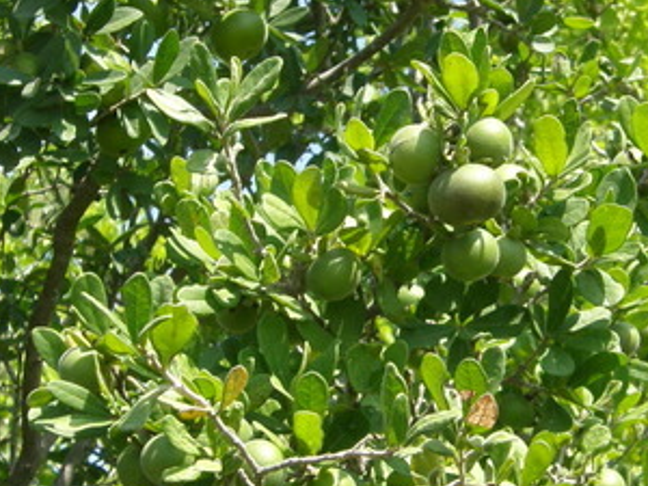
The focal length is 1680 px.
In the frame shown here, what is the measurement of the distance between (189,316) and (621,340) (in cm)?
90

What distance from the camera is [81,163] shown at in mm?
3387

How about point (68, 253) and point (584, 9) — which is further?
point (584, 9)

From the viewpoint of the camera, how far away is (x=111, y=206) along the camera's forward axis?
3.50 m

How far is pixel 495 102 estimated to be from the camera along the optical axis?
7.71ft

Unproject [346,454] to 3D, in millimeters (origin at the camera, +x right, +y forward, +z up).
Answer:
(29, 2130, -269)

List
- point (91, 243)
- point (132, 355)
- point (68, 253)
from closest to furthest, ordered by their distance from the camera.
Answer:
1. point (132, 355)
2. point (68, 253)
3. point (91, 243)

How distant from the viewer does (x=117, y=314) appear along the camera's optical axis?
2.45 metres

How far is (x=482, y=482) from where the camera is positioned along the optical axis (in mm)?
2394

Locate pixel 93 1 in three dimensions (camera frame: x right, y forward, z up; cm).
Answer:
(-43, 322, 45)

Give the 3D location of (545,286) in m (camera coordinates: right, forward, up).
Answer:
(0.36, 2.70, -0.07)

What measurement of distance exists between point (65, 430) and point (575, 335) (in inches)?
32.4

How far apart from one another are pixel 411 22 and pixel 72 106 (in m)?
0.75

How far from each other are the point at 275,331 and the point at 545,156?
1.53 ft

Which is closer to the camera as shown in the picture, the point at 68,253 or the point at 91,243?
the point at 68,253

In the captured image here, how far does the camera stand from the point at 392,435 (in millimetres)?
2218

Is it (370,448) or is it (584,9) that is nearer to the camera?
(370,448)

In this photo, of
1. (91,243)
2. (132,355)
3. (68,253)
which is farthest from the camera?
(91,243)

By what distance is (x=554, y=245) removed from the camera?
250cm

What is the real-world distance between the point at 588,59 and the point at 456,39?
102cm

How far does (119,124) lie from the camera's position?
3214mm

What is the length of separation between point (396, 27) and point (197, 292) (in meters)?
1.04

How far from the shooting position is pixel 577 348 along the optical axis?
8.42 ft
